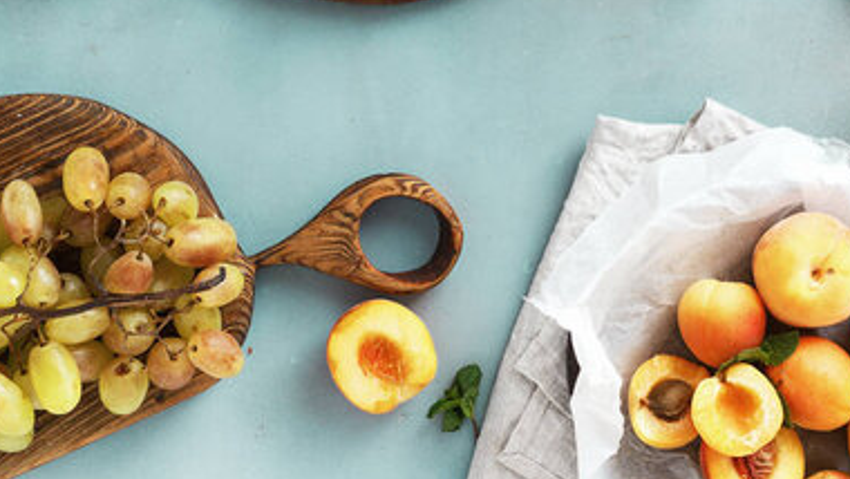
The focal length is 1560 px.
What depth does the camera see the sliced apricot half on table at (381,354) at? Round it. Answer in a sentence. Looking through the camera, the sliced apricot half on table at (381,354) is about 78 cm away.
Depth estimate for the point at (656,68), please. Round it. Tell me briefly. The point at (656,68) sits 81 cm from the camera.
Estimate the true distance between the sliced apricot half on table at (381,354) and the apricot at (810,269). Round it. Answer in a sentence. The estimated distance from the apricot at (810,269) to the sliced apricot half on table at (381,354) is 22 cm.
dist the point at (423,278) to the point at (271,303)? Round it. Answer in a sentence. Measured point to point, the point at (423,278) and the point at (271,303) are 8 cm apart.
is the apricot at (810,269) closer than 100 cm to the camera
Reply YES or NO. YES.
what depth is the point at (271,303) at
Round it. Tell me briefly. The point at (271,303) sits 80 cm from the camera.
how far is it the point at (656,68) to the point at (533,236)
Round it. Answer in a sentence. The segment joining the point at (656,68) and the point at (533,236) has a length of 11 cm.
